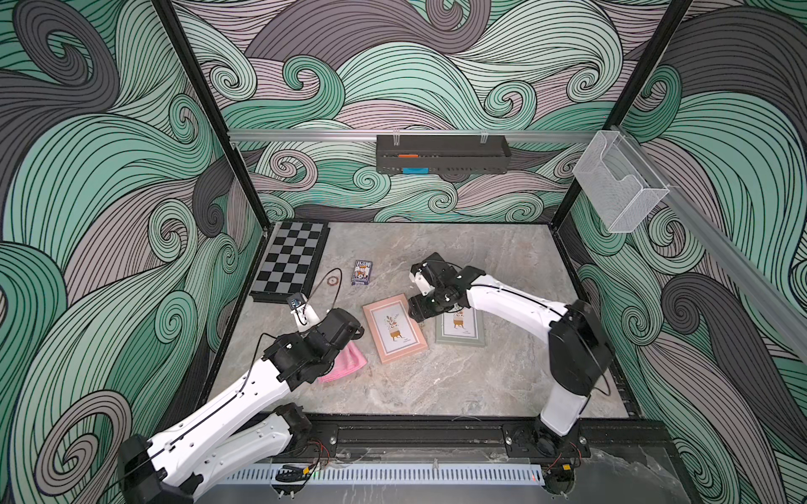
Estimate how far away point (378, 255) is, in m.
1.135
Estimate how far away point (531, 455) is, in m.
0.725
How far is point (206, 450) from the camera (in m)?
0.427
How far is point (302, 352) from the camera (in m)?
0.514
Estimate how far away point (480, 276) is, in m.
0.632
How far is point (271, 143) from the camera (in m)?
1.013
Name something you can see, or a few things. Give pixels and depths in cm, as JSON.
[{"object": "white slotted cable duct", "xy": [253, 476], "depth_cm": 70.7}, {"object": "playing card box", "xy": [361, 276], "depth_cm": 105.1}, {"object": "black grey chessboard", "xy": [294, 248], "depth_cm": 111.0}, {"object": "black base rail", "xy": [325, 437], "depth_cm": 74.6}]
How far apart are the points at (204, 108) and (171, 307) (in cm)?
57.1
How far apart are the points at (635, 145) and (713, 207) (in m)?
0.274
